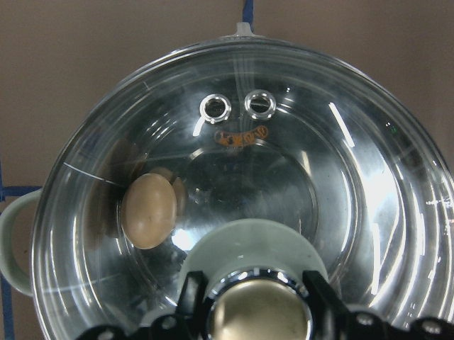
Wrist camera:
**Question:** If I stand where the camera is, which way do I move my hand to go from the lid to the egg near x=148, y=210, right or left?
**Answer:** left

**Question:** Seen by the camera, which item is not farther right, the egg near x=148, y=210 or the lid?
**Answer:** the egg

